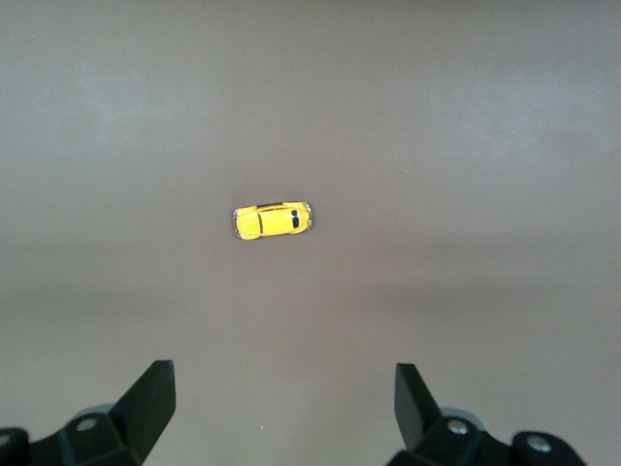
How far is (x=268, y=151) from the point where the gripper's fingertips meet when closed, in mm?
420

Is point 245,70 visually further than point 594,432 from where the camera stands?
No

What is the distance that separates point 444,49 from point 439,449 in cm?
55.2

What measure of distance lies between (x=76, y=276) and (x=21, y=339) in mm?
137

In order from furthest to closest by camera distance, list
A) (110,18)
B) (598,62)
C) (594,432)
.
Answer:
1. (594,432)
2. (598,62)
3. (110,18)

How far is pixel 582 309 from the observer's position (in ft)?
1.969

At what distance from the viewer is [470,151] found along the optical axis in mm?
550

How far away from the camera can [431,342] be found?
1.974ft

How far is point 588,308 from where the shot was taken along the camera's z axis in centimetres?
60.0

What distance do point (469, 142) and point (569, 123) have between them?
0.496 ft

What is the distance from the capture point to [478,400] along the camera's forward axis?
2.043ft

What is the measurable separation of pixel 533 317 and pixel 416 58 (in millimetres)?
441

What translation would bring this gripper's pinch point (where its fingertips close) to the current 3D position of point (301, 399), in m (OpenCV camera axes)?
(-0.008, 0.210, 0.449)

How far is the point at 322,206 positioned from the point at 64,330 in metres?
0.442

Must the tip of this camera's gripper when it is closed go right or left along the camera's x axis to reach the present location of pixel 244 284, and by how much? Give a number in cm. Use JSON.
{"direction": "left", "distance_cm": 9.4}

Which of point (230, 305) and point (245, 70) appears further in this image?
point (230, 305)

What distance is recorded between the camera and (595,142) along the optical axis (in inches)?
21.80

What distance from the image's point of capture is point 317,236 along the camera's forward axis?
0.566 meters

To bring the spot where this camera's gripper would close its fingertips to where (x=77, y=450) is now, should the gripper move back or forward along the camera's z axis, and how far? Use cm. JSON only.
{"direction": "back", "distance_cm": 6.7}

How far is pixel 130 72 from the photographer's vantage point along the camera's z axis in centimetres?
51.1

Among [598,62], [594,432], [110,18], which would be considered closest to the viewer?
[110,18]

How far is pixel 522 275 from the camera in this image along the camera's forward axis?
0.587m

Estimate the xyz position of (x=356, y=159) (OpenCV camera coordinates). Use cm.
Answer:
(6.3, -10.9, 54.7)

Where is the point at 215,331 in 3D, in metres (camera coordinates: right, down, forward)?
(-0.152, 0.152, 0.586)

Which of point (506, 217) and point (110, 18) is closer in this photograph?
point (110, 18)

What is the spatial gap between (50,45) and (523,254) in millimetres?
743

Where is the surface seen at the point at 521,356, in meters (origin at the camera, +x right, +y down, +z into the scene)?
(0.342, 0.201, 0.611)
